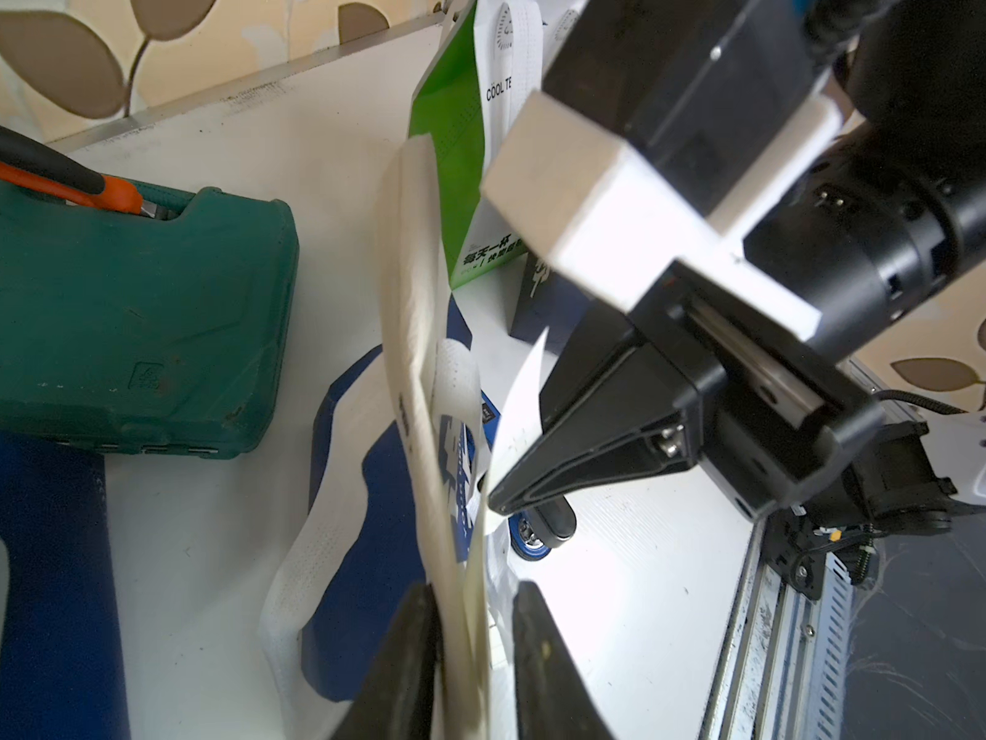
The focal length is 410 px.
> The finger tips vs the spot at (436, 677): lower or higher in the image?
higher
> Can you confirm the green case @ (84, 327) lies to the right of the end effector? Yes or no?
no
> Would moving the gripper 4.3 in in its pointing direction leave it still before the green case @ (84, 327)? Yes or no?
yes
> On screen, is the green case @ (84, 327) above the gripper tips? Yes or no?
yes
